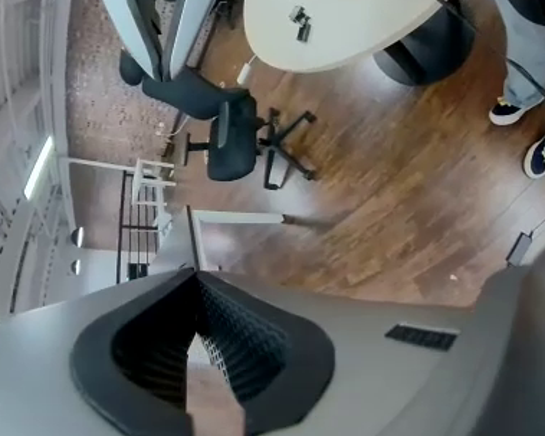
Which has more distance from the camera: point (101,72) or point (55,146)? point (55,146)
Looking at this photo, what's the depth of point (91,157)? Answer in m. Roughly is fine. 3.6
How far off is point (94,157) from point (55,146)? Answer in m. Roughly is fine. 0.9
Estimate the distance from the camera to point (226,238). Answer in m. Roughly is fine. 2.3
Depth estimate for point (94,157), please. Answer in m. Roughly is fine. 3.6
How far away does point (334,225) sit from the point where this was shot? Answer in m. Roughly is fine. 1.4
What's the distance to point (222,138) from the camera position? Answer in m. Roughly is fine. 1.0
